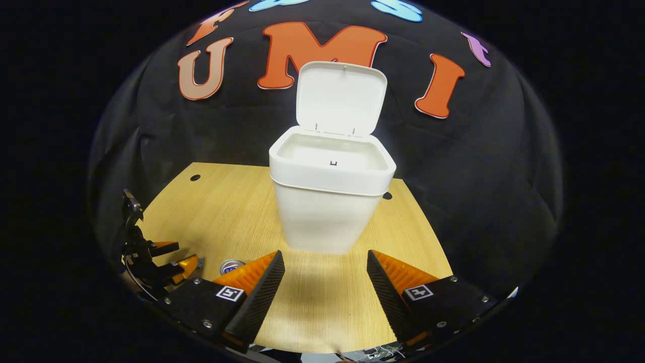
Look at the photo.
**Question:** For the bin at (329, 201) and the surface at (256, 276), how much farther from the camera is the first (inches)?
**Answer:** Close to 6.0 inches.

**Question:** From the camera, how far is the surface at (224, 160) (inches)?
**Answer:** The surface at (224, 160) sits about 24.2 inches away.

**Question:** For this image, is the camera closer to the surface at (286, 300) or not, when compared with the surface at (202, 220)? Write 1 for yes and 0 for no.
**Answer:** 1

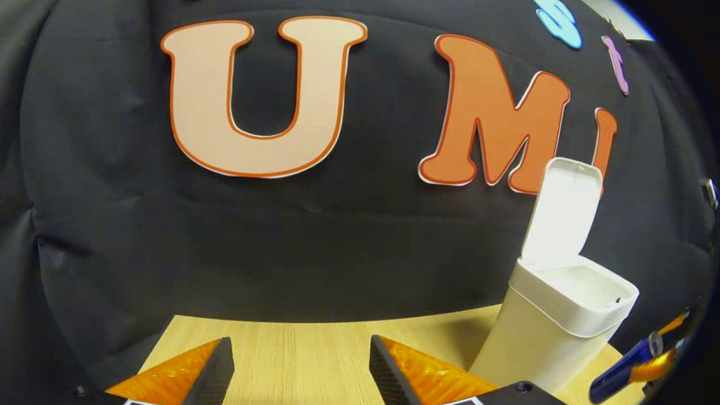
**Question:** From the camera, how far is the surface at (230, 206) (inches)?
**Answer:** The surface at (230, 206) sits about 16.0 inches away.

